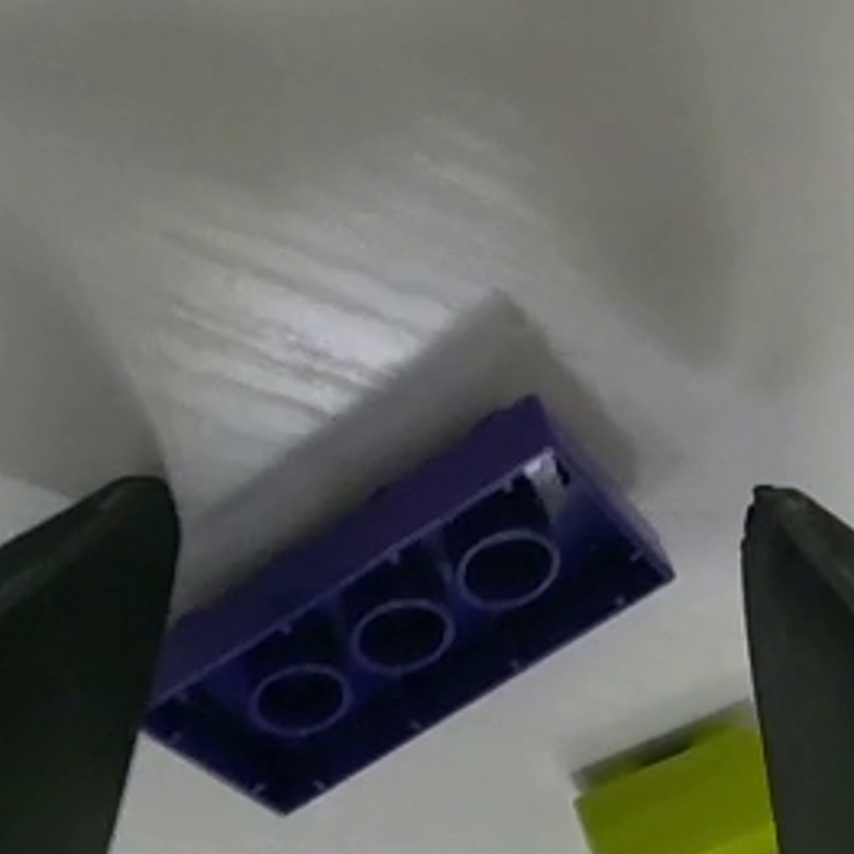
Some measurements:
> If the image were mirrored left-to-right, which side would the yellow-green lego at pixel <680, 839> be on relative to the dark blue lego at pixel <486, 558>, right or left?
left
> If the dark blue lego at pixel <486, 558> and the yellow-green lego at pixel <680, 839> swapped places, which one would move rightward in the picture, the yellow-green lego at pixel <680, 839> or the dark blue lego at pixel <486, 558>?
the dark blue lego
